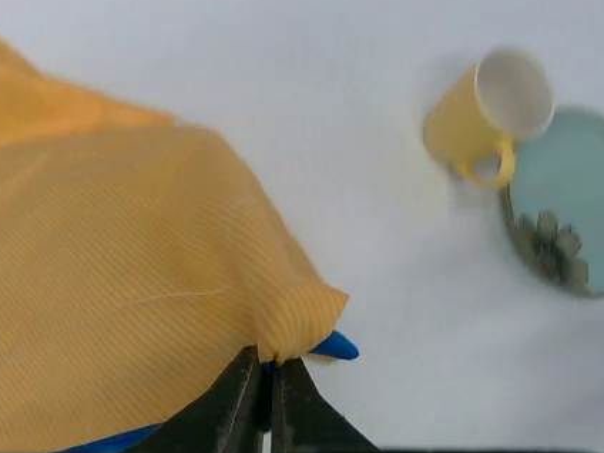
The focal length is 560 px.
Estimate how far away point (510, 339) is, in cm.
52.2
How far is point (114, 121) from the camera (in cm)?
42.5
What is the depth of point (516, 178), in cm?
53.4
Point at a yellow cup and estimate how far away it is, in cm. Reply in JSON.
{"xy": [490, 116], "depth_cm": 45.7}
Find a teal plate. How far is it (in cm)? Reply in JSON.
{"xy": [583, 201], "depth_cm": 55.2}
